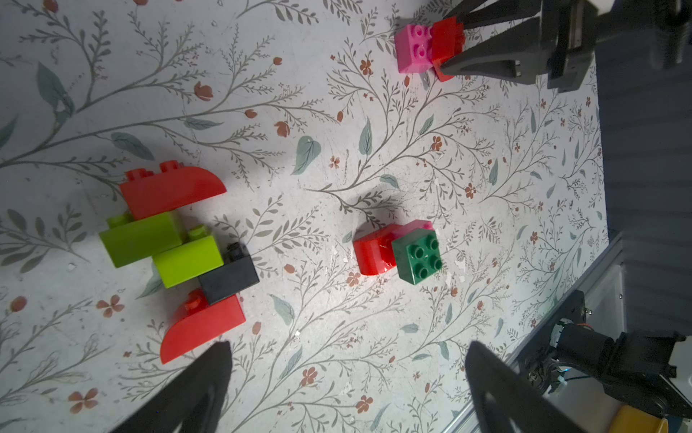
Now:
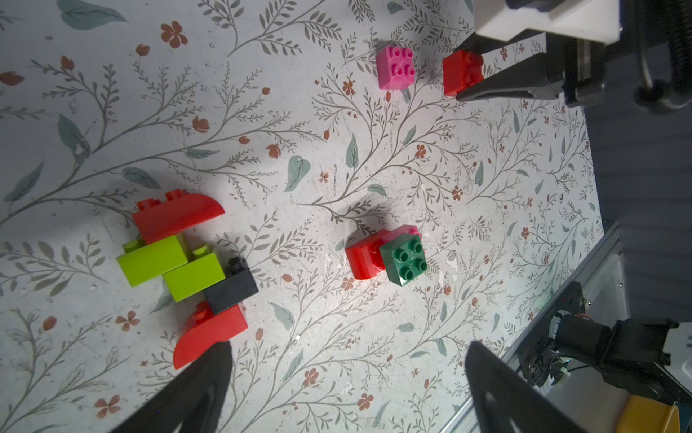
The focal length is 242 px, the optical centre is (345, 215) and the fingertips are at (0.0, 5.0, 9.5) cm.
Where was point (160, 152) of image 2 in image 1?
[156, 118]
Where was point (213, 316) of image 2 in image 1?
[208, 306]
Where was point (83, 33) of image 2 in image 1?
out of view
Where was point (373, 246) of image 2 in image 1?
[383, 241]
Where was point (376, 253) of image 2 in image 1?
[386, 248]
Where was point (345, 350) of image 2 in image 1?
[346, 349]
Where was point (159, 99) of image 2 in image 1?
[157, 57]
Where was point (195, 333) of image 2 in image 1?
[187, 324]
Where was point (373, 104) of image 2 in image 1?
[391, 88]
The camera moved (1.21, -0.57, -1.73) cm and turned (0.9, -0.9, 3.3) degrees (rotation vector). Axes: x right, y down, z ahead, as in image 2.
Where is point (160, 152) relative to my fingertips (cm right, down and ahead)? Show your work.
In image 1: (156, 118)
Lens distortion: small, but non-square pixels can throw off triangulation
Depth ≈ 17.3 cm
Right of the camera ≈ -13.2 cm
Down from the camera ≈ -4.2 cm
Offset = (right, down, depth) - fingertips = (-13.2, -4.2, 17.3) - (0.0, 5.0, 9.5) = (-13.2, -9.2, 7.8) cm
Between the fingers? no
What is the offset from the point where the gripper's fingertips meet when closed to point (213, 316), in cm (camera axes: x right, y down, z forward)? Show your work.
In image 1: (208, 306)
Lens distortion: small
Without the rotation = (208, 306) rotated by (-0.9, 0.9, -3.3) degrees = (218, 317)
Disparity in x = 218 - 213 = 5 px, too small to triangulate
Depth ≈ 16.5 cm
Right of the camera ≈ -9.0 cm
Down from the camera ≈ 6.5 cm
Offset = (right, down, depth) - fingertips = (-9.0, 6.5, 16.5) - (0.0, 5.0, 9.5) = (-9.0, 1.5, 7.0) cm
Between the fingers? no
